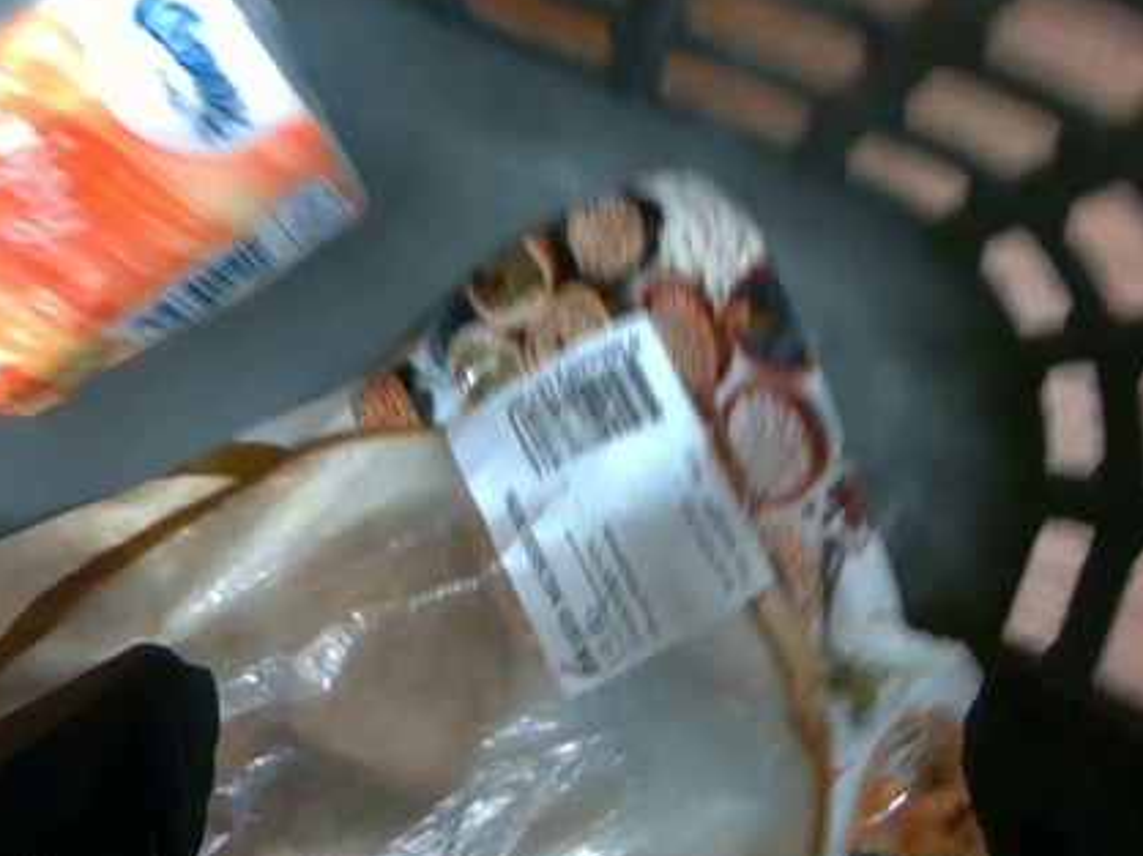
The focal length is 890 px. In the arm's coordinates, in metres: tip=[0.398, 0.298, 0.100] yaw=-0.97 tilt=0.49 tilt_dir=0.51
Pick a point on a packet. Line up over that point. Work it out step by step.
Packet: at (75, 187)
Spot straight below the gripper: (565, 603)
Gap right in the picture ~ -0.079 m
Gap up in the picture ~ 0.066 m
Picture right, in the arm's axes = (cos(yaw), sin(yaw)) = (cos(-0.97), sin(-0.97)) = (0.565, -0.825)
Picture up, in the arm's axes = (-sin(yaw), cos(yaw)) = (0.825, 0.565)
Move = gap right * picture right + gap up * picture up = -0.079 * (0.565, -0.825) + 0.066 * (0.825, 0.565) = (0.010, 0.102) m
New position = tip + move = (0.398, 0.298) + (0.010, 0.102) = (0.408, 0.400) m
Length of the move = sqrt(0.010**2 + 0.102**2) = 0.102 m
Already lined up (within 0.02 m)? 0.102 >= 0.02, so no
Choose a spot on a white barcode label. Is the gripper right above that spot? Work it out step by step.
White barcode label: at (313, 214)
Spot straight below the gripper: (565, 603)
Gap right in the picture ~ -0.045 m
Gap up in the picture ~ 0.066 m
Picture right, in the arm's axes = (cos(yaw), sin(yaw)) = (cos(-0.97), sin(-0.97)) = (0.565, -0.825)
Picture up, in the arm's axes = (-sin(yaw), cos(yaw)) = (0.825, 0.565)
Move = gap right * picture right + gap up * picture up = -0.045 * (0.565, -0.825) + 0.066 * (0.825, 0.565) = (0.029, 0.074) m
New position = tip + move = (0.398, 0.298) + (0.029, 0.074) = (0.427, 0.372) m
Length of the move = sqrt(0.029**2 + 0.074**2) = 0.079 m
Lined up (within 0.02 m)? 0.079 >= 0.02, so no
